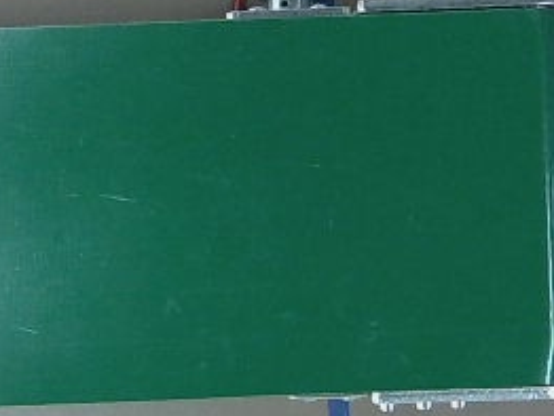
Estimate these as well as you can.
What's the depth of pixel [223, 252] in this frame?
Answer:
Depth: 38.4 centimetres.
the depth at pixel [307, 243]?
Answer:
Close to 38.3 centimetres.
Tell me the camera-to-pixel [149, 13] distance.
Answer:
44.8 centimetres from the camera.
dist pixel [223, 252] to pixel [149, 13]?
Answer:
Just about 13.0 centimetres.
